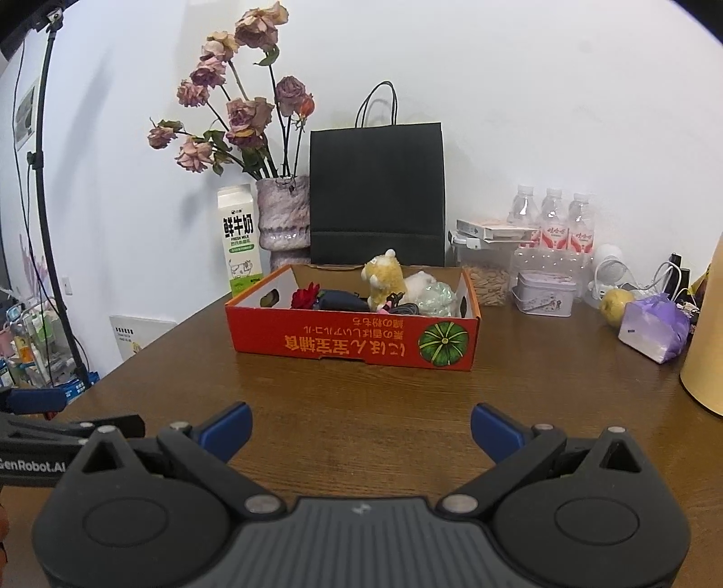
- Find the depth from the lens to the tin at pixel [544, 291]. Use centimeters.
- 52.6 cm
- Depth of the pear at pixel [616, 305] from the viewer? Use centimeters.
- 45.6 cm
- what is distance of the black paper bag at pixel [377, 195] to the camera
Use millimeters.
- 565 mm
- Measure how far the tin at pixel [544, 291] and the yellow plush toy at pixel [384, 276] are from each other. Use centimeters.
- 28.8 cm
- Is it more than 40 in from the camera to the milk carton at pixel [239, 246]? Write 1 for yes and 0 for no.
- 0
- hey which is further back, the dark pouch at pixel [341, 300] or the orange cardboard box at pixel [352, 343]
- the dark pouch
